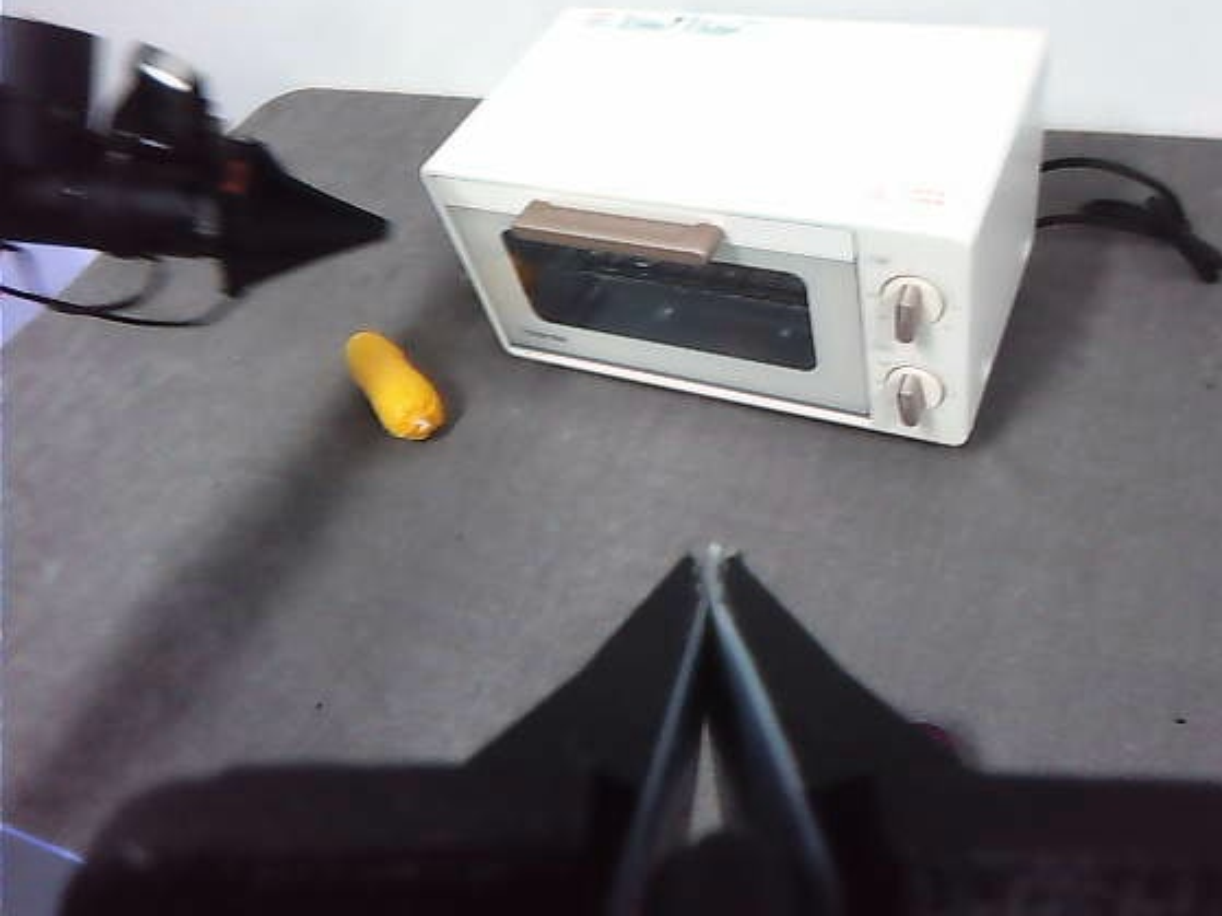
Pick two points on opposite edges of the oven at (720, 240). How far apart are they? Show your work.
Physical size ~ 26.3 cm
Edge pixels: (689, 392), (766, 19)
Size in the image = sqrt((766 - 689)**2 + (392 - 19)**2) = 381 px
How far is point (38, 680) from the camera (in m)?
0.659
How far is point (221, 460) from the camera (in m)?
0.770
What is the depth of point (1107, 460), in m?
0.648
